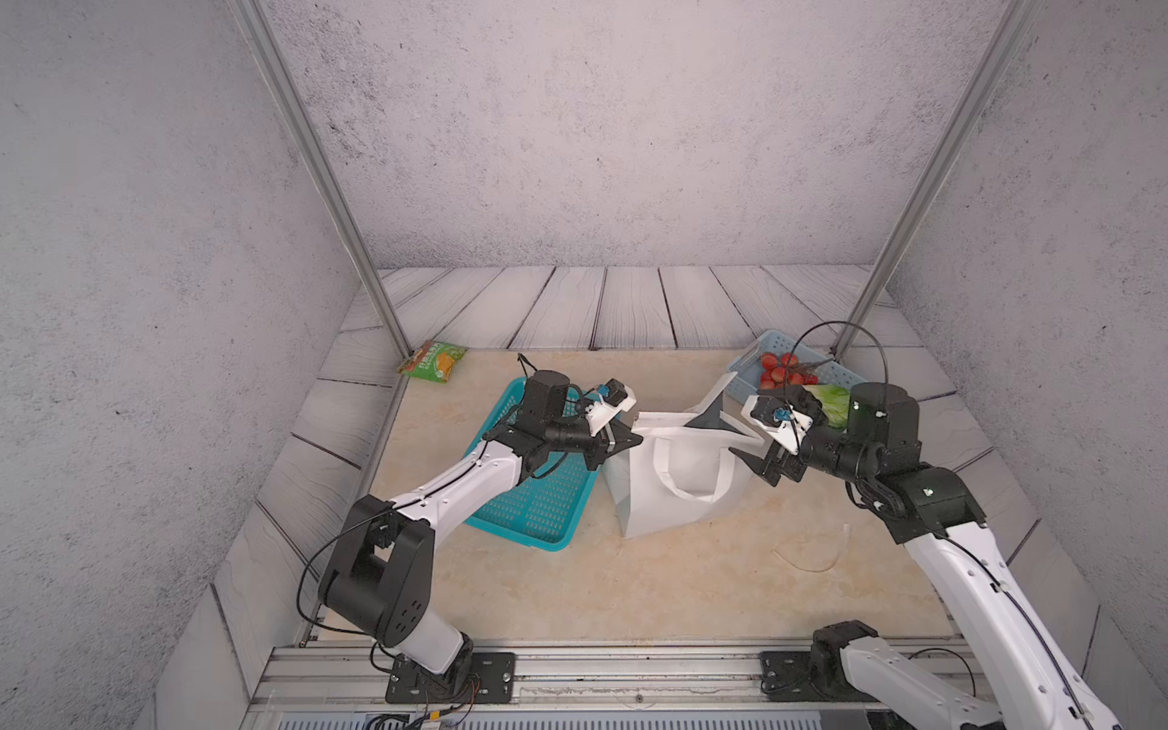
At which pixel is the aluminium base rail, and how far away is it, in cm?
(655, 673), 76.1 cm
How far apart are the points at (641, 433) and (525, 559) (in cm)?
34.3
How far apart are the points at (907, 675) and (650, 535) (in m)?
0.45
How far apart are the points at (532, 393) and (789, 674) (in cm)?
61.3
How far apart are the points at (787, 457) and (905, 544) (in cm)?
15.7
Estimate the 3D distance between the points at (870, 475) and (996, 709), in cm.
25.5
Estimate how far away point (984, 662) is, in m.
0.42
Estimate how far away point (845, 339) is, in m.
1.22
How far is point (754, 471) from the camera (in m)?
0.62
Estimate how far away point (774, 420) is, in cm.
56.3
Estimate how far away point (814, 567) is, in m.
0.87
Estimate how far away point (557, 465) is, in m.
0.77
